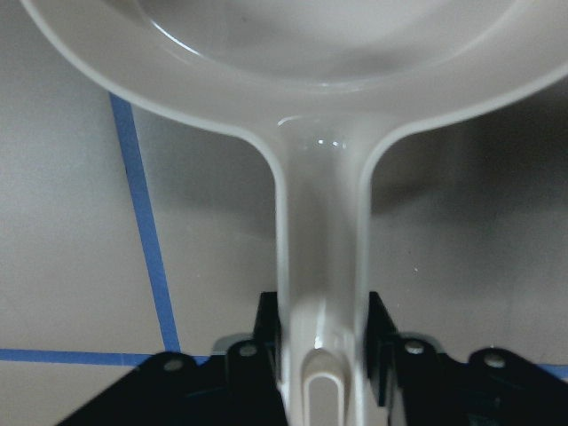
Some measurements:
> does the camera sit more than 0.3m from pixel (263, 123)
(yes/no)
no
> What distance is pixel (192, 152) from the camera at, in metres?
Approximately 0.201m.
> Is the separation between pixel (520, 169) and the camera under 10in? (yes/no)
yes
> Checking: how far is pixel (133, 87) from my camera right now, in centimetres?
Close to 13.9cm.
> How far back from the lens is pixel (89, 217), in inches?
It's roughly 8.7in from the lens.
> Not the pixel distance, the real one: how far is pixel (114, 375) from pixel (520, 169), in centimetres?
Around 25.9cm.
